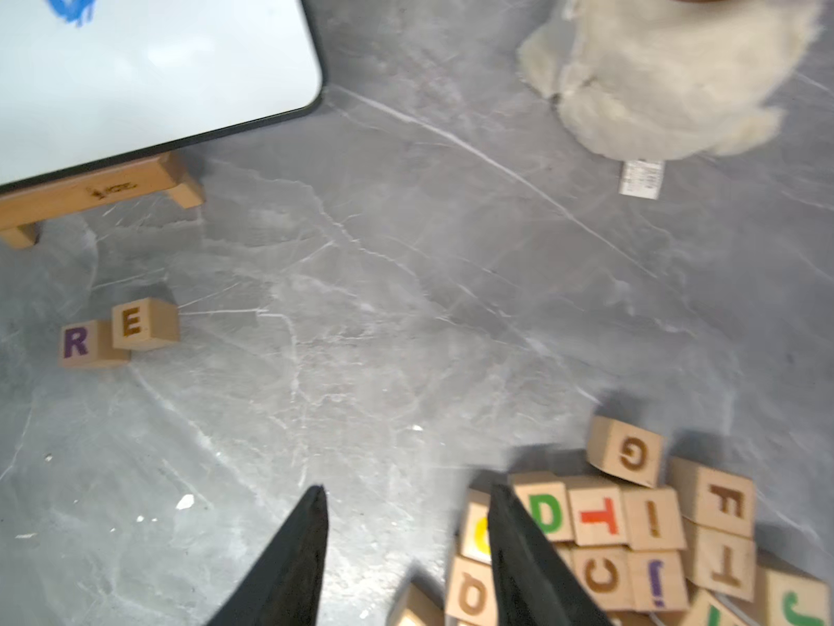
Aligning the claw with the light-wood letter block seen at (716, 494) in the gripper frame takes 19 centimeters to the right and 9 centimeters down.
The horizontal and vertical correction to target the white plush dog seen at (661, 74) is 14 centimeters to the right and 11 centimeters up.
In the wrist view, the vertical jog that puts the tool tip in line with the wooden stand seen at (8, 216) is 3 centimeters up.
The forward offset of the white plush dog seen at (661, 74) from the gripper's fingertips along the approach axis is 16 centimeters.
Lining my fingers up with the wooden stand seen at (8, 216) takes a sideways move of 28 centimeters to the left.
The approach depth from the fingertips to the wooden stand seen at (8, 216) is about 19 centimeters.
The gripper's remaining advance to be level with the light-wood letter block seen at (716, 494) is 7 centimeters.
